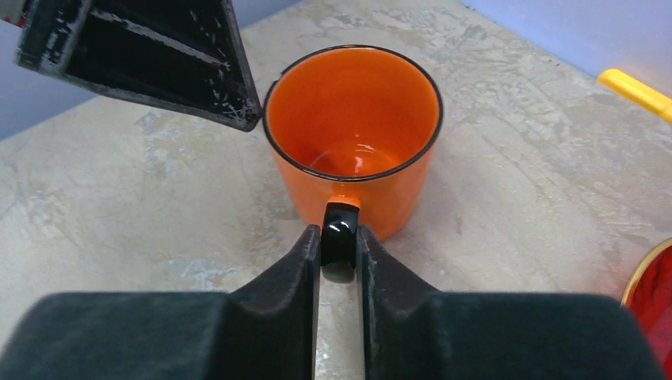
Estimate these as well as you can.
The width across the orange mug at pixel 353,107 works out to 85 mm.
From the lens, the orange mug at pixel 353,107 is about 216 mm away.
